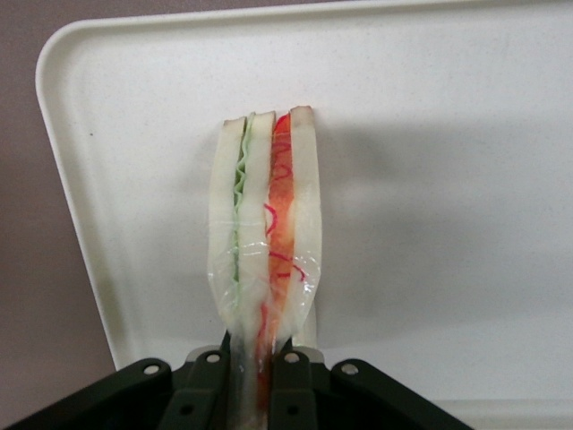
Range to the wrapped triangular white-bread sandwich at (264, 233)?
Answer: 144 mm.
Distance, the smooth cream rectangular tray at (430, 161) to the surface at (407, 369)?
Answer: 144 mm.
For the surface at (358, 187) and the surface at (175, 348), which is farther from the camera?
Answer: The surface at (175, 348).
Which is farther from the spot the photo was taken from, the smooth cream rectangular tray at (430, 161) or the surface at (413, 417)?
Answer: The smooth cream rectangular tray at (430, 161).
